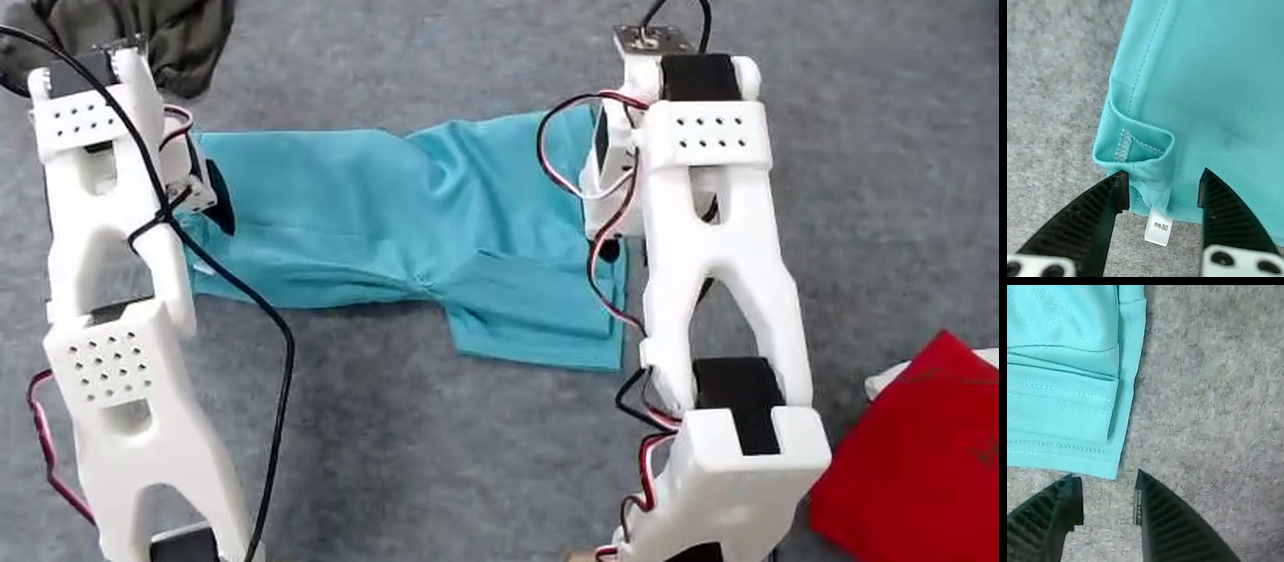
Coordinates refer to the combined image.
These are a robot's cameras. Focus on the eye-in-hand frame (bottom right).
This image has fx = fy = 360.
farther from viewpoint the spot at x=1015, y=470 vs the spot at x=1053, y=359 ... spot at x=1015, y=470
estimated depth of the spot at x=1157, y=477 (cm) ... 21.9
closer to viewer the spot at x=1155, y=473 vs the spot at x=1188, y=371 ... spot at x=1188, y=371
